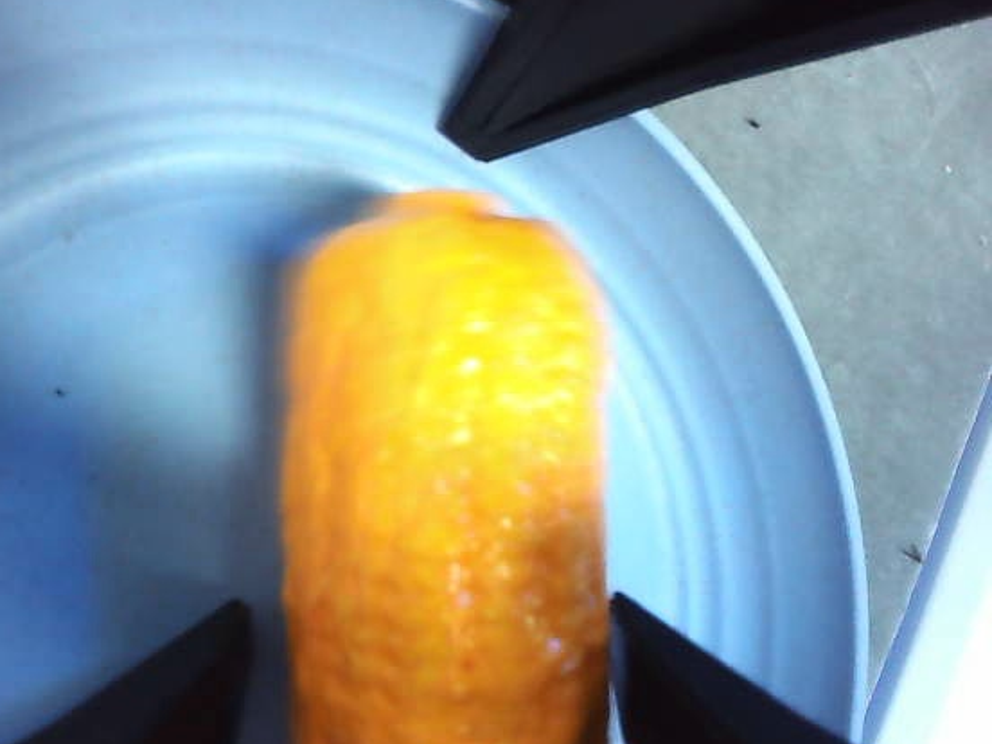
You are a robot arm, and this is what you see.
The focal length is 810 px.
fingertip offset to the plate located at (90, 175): 2.2 inches left / 2.5 inches up / 1.2 inches forward.
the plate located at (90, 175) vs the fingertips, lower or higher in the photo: Higher.
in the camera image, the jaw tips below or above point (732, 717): Above.
